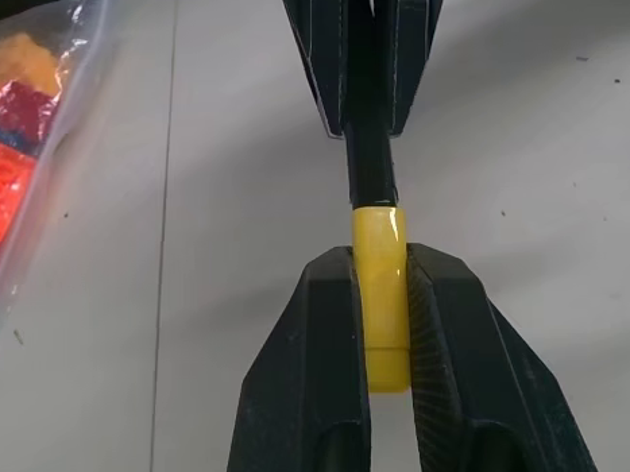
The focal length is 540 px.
The real-world distance between point (402, 122) and the cap at (379, 287) is approximately 3.8 cm.
The real-world distance between point (424, 425) and point (150, 127) is approximately 29.3 cm.
The real-world distance between point (317, 343) and point (33, 341) is approximately 26.9 cm.
